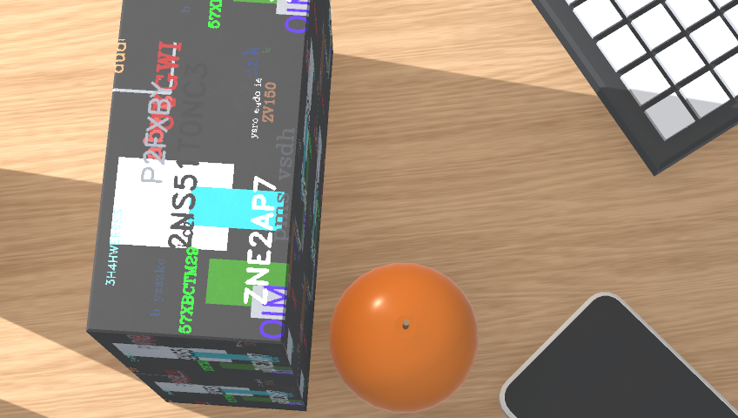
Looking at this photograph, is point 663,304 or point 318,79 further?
point 663,304

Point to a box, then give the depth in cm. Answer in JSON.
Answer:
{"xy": [214, 198], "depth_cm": 47.2}

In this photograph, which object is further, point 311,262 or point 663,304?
point 663,304

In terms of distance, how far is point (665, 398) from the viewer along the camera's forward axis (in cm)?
64.5

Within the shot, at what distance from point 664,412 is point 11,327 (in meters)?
0.29

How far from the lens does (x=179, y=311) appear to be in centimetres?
46.3

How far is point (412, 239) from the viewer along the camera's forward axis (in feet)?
2.20

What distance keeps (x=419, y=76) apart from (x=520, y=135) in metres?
0.05

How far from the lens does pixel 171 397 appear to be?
632 mm

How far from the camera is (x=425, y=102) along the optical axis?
685 millimetres

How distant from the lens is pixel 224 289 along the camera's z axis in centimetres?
46.5

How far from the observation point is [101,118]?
0.68 m

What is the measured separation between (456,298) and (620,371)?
0.09 metres

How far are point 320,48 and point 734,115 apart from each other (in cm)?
20.6

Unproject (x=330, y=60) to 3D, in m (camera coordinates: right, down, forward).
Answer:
(-0.017, -0.066, 0.665)

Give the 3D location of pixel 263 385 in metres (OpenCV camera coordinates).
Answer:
(-0.040, 0.067, 0.569)

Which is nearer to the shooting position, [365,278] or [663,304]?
[365,278]

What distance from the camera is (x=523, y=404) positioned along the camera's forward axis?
644 millimetres
